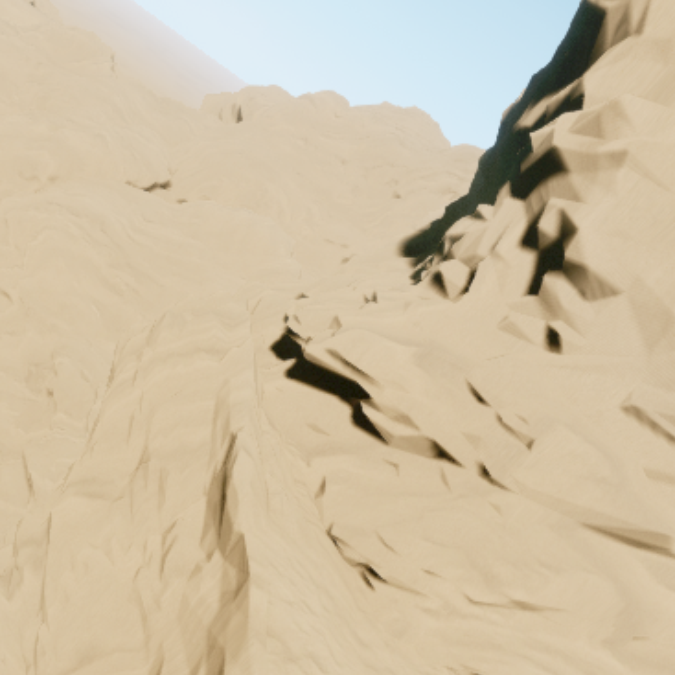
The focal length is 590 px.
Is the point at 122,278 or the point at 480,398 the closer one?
the point at 480,398

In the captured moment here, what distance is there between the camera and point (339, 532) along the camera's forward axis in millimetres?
14040

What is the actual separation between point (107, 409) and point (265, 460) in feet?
19.1

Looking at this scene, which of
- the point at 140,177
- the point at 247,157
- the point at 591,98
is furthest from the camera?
the point at 247,157

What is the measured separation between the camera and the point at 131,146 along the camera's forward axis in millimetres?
40776

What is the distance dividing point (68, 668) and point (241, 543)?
21.2 ft

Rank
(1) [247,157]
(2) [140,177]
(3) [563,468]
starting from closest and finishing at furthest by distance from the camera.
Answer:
(3) [563,468]
(2) [140,177]
(1) [247,157]

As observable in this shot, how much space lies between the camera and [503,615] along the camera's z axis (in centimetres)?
1453

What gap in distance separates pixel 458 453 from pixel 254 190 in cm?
3388

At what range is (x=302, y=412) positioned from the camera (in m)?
15.5

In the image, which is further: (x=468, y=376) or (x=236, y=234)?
(x=236, y=234)

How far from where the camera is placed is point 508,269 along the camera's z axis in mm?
14709

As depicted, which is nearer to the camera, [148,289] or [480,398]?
[480,398]

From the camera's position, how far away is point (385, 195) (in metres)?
49.7

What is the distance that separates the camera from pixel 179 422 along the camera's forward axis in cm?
1494

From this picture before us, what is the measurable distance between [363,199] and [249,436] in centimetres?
3925

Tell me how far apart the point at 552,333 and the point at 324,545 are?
698cm

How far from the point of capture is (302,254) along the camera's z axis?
4583 centimetres

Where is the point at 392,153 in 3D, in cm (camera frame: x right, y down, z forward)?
(456, -1584, 4957)

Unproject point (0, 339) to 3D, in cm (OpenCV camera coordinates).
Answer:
(-1975, 15, 3243)

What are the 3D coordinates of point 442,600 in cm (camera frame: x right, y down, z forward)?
(203, 535, 1394)

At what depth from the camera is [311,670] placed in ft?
34.8

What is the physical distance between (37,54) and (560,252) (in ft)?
163
